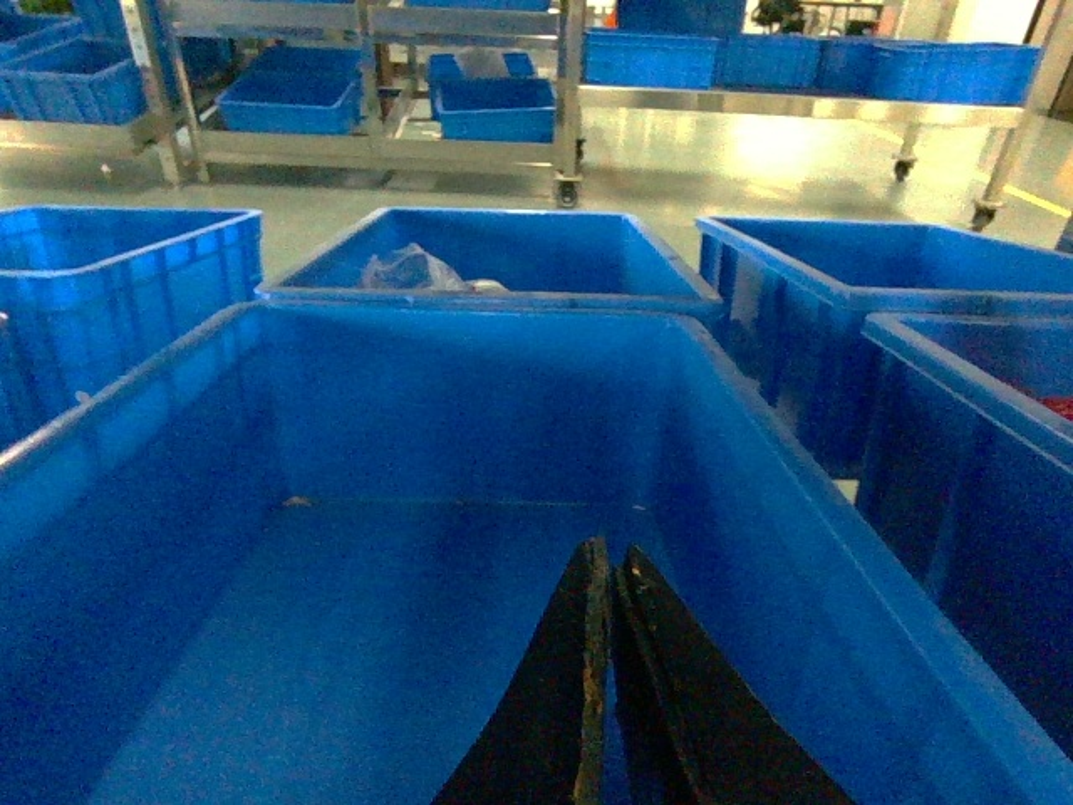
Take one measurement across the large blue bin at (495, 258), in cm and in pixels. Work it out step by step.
Real span ≈ 35.1 cm
Endpoints: (325, 246), (695, 273)
Span in the image = √((695 − 325)² + (273 − 246)²) = 371 px
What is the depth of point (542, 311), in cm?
47.9
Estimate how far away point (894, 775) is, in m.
0.192
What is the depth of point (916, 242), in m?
0.941
